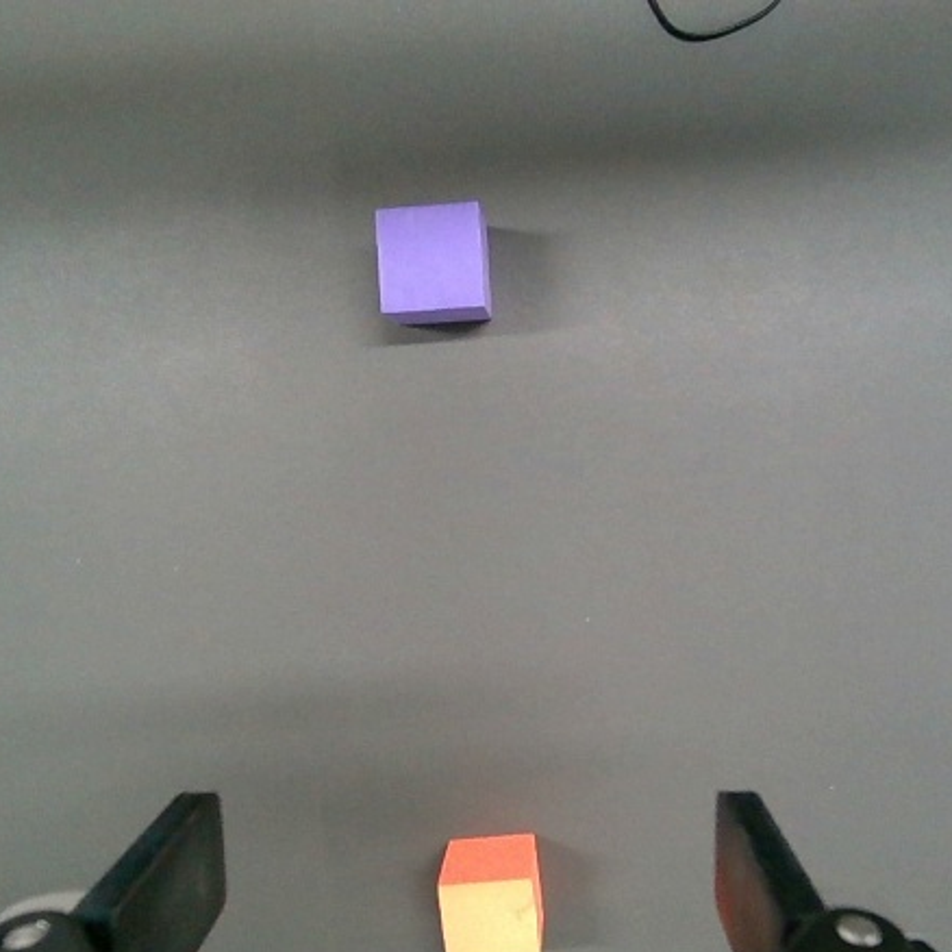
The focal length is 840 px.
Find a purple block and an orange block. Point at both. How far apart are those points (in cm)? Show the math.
Purple block: at (433, 261), depth ≈ 48.8 cm
Orange block: at (490, 905), depth ≈ 52.9 cm
Offset in the image plane ≈ 39.4 cm
Depth offset = 52.9 - 48.8 = 4.1 cm
Distance = √(offset in the image plane² + depth offset²) = √(39.4² + 4.1²) = 39.6 cm
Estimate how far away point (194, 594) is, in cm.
57.7
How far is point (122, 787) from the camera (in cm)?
59.6
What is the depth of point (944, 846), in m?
0.57
